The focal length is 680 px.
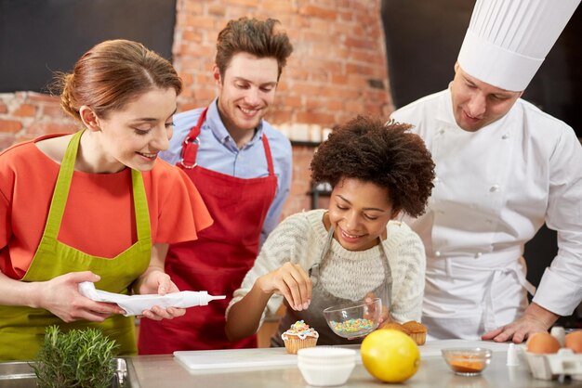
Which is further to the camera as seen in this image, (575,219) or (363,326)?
(575,219)

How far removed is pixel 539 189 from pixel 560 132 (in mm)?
200

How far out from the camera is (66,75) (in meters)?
1.83

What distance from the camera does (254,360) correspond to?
1.49m

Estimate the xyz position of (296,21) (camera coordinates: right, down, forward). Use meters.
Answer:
(0.04, -1.25, 4.90)

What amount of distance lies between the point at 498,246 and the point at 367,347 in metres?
1.13

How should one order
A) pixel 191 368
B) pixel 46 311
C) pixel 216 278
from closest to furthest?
pixel 191 368
pixel 46 311
pixel 216 278

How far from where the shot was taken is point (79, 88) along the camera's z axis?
1.74 metres

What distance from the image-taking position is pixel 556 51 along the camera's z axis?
10.7 feet

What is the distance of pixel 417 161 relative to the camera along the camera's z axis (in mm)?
1938

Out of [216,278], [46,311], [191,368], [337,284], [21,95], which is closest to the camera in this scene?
[191,368]

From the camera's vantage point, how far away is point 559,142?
2217 mm

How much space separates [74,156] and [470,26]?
52.2 inches

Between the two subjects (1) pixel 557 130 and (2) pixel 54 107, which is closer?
(1) pixel 557 130

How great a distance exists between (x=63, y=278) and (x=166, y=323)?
0.80 m

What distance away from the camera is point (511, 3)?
6.81ft

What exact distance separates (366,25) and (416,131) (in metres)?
3.01

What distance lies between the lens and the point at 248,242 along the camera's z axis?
8.25 ft

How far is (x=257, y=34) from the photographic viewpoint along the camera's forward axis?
2422 millimetres

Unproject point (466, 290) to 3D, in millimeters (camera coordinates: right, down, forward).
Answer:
(585, 321, 2258)

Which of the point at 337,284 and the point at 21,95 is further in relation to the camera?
the point at 21,95

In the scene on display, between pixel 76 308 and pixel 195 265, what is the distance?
33.9 inches

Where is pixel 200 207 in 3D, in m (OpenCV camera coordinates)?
(-0.27, 0.04, 2.04)
